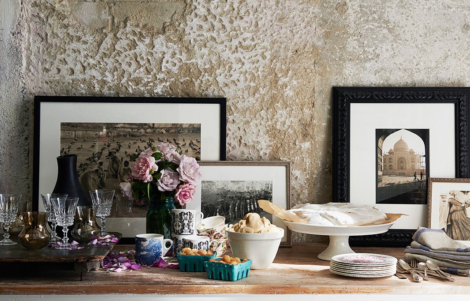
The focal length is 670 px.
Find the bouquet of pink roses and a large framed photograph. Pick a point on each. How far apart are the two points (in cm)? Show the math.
Bouquet of pink roses: pixel (162, 184), depth ≈ 197.1 cm
Large framed photograph: pixel (120, 142), depth ≈ 215.7 cm
Difference across the image ≈ 19.7 cm
Depth difference = 215.7 − 197.1 = 18.6 cm
Straight-line distance = √(difference across the image² + depth difference²) = √(19.7² + 18.6²) = 27.1 cm
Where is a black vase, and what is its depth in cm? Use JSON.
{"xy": [69, 185], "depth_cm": 201.0}
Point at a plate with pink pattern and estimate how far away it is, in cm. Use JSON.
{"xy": [364, 259], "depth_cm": 182.9}
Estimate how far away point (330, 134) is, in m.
2.195
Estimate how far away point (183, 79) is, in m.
2.181
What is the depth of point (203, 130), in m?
2.165
